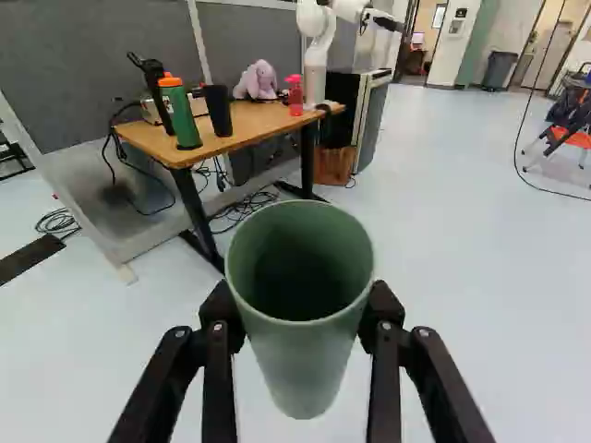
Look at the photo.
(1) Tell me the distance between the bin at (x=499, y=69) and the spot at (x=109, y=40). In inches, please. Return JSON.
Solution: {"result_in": 332.3}
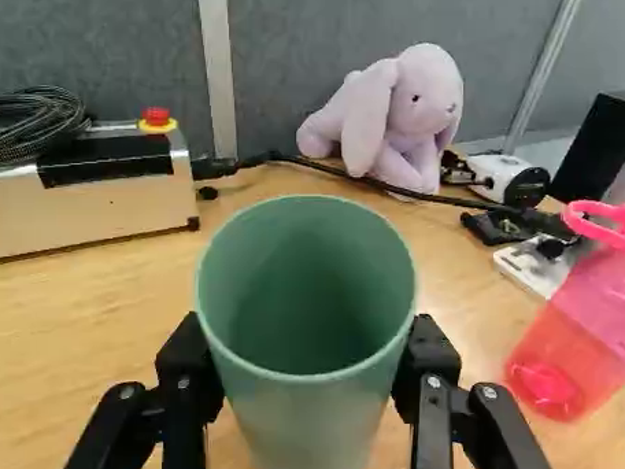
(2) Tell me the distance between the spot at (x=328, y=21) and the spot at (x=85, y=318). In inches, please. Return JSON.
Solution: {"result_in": 21.7}
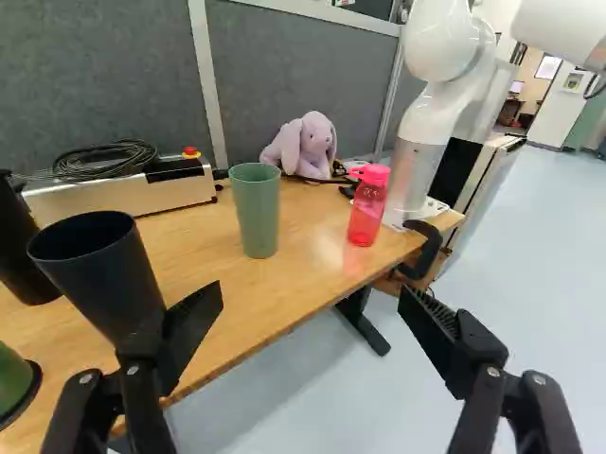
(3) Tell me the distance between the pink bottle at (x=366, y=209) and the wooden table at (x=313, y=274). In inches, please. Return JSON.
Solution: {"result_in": 6.6}
